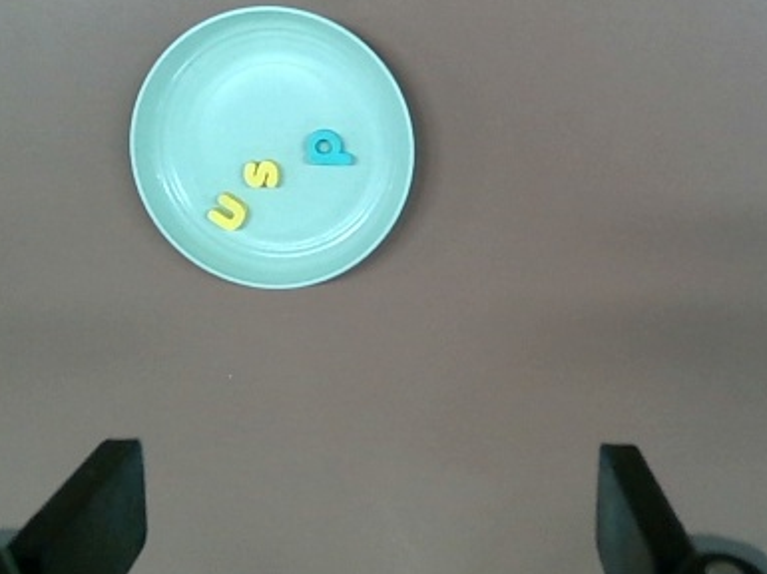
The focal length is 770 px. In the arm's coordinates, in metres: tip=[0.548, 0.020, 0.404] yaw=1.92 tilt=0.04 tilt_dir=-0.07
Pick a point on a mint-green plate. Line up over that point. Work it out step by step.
Mint-green plate: pixel (257, 78)
Spot straight below the gripper: (417, 179)
Error right in the picture: about -0.112 m
Error up in the picture: about 0.076 m
Picture right, in the arm's axes = (cos(yaw), sin(yaw)) = (cos(1.92), sin(1.92)) = (-0.342, 0.940)
Picture up, in the arm's axes = (-sin(yaw), cos(yaw)) = (-0.940, -0.342)
Move = error right * picture right + error up * picture up = -0.112 * (-0.342, 0.940) + 0.076 * (-0.940, -0.342) = (-0.033, -0.131) m
Goal = tip + move = (0.548, 0.020) + (-0.033, -0.131) = (0.515, -0.111) m
Distance to move = sqrt((-0.033)^2 + (-0.131)^2) = 0.135 m
Lined up before the move (within 0.02 m)? 0.135 >= 0.02, so no
